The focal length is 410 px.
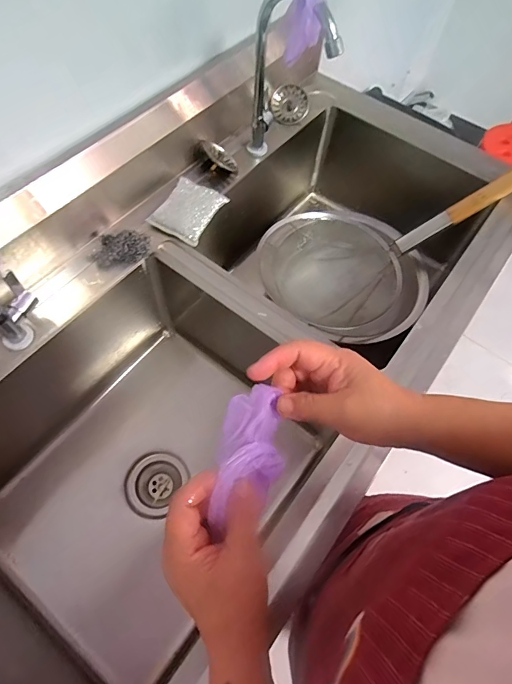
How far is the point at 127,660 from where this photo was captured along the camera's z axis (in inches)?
24.59

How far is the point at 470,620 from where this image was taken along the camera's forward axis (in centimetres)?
18.2

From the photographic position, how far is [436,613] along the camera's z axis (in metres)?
0.20

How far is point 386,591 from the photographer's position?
0.811ft

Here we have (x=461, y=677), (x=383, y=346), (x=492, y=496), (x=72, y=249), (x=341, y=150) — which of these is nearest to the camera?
(x=461, y=677)

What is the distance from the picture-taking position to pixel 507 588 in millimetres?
180

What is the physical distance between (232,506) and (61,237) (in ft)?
1.77

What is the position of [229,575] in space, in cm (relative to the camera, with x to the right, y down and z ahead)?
(-1.8, 15.5, 27.1)

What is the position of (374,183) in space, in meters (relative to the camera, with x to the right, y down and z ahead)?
(0.298, -0.399, 1.025)

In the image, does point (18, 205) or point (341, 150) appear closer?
point (18, 205)

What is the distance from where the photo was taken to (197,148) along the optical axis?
0.79 meters

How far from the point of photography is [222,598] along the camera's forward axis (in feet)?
0.88

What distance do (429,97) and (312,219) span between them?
1.56 metres

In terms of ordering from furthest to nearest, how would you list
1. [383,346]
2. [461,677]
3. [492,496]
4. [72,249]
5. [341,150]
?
[341,150]
[383,346]
[72,249]
[492,496]
[461,677]

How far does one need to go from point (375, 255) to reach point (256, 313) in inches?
17.05

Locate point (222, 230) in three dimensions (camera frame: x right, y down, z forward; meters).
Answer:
(-0.067, -0.223, 0.817)

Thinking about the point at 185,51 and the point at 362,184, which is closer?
the point at 185,51

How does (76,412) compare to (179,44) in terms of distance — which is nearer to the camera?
(179,44)

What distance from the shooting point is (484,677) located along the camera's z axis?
164mm

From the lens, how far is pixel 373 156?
0.97m

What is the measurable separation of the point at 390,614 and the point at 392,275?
29.53 inches

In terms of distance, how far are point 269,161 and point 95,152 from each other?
1.455ft

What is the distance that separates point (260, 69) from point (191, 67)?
140mm
